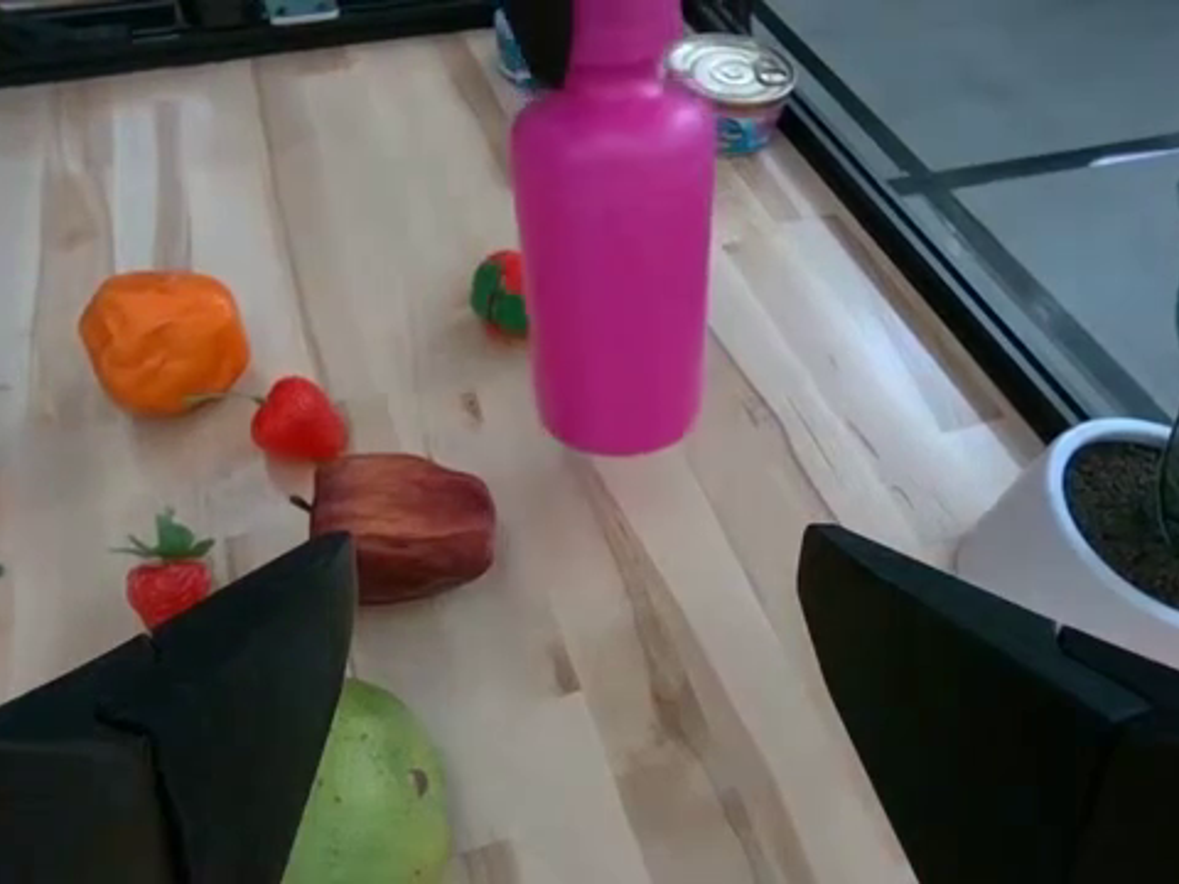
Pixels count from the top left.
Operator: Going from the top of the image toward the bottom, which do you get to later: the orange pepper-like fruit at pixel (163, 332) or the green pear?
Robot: the green pear
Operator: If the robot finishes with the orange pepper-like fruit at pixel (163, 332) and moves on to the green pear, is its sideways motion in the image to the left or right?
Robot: right
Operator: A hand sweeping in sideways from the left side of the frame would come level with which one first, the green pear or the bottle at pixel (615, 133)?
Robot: the green pear
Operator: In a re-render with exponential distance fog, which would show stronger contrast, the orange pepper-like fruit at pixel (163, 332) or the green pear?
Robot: the green pear
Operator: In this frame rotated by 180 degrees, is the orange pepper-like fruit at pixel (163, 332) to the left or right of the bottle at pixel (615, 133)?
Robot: right
